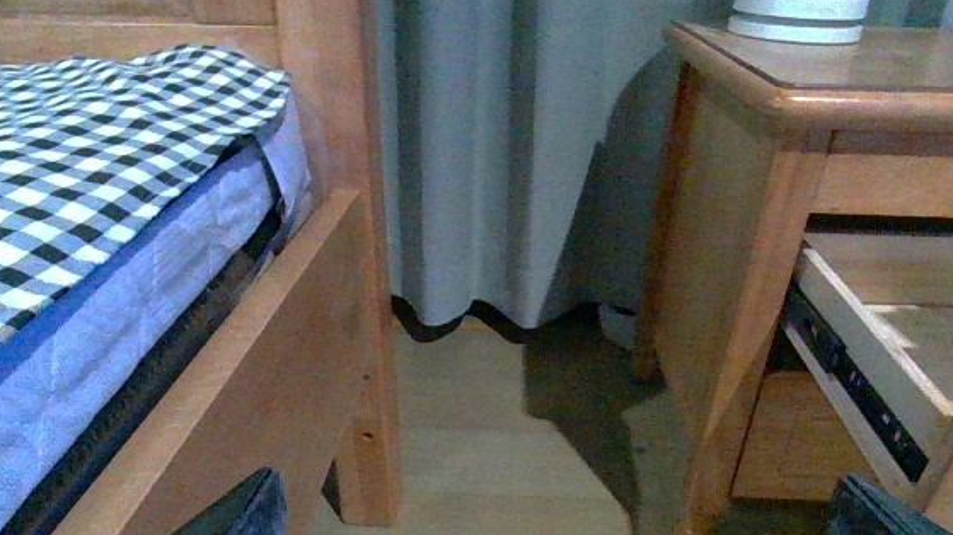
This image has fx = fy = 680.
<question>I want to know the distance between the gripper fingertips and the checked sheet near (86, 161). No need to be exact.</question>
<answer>About 0.30 metres from the checked sheet near (86, 161).</answer>
